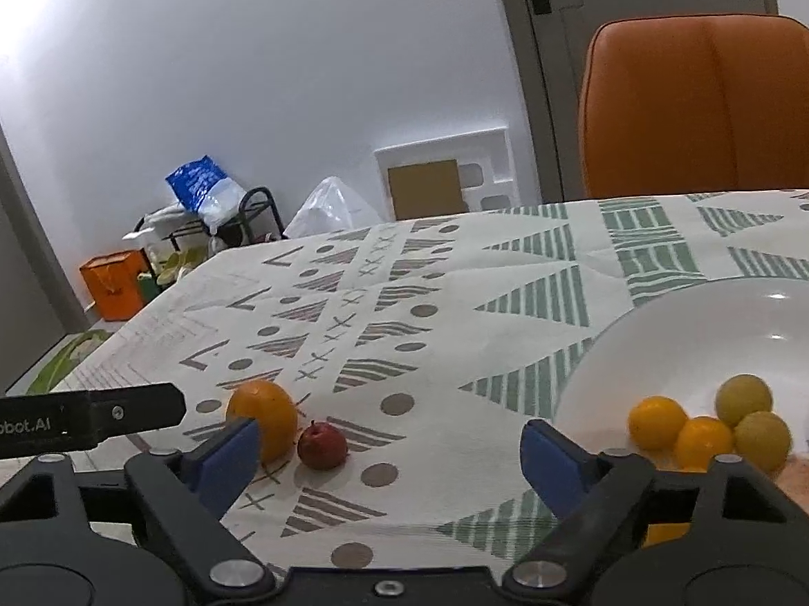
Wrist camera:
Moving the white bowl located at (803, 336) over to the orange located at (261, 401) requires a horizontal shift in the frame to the left.
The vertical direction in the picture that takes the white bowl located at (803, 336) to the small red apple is down.
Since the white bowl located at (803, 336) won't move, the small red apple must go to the right in the image to meet it.
